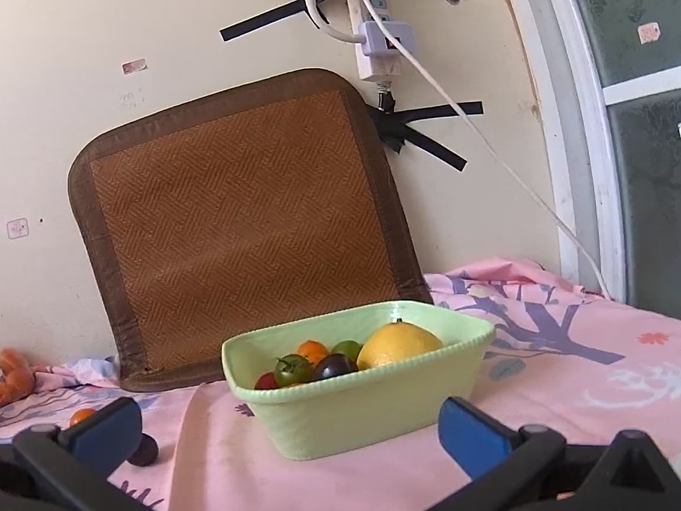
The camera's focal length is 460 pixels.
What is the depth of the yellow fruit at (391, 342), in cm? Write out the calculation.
Real size ≈ 4.7 cm
Endpoints: (359, 353), (428, 331)
Apparent size = √((428 − 359)² + (353 − 331)²) = 72 px
Distance from the camera = focal length × real size ÷ apparent size = 460 × 4.7 ÷ 72 = 30.0 cm
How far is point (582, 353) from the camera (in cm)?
30.9
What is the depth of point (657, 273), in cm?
42.5
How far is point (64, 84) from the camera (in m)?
0.505
